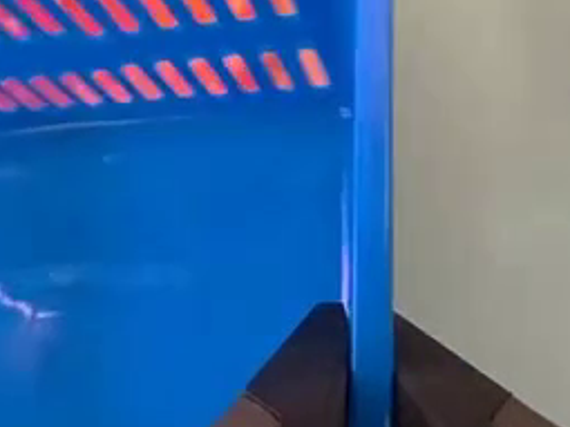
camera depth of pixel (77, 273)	18 cm
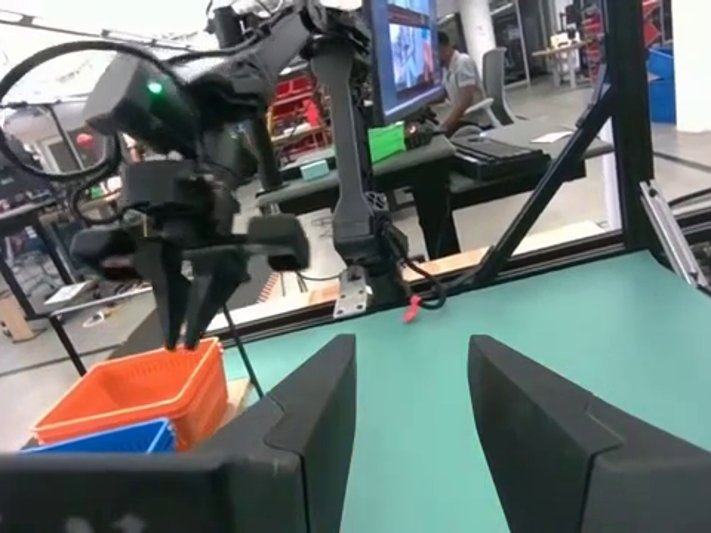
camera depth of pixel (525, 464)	8 cm
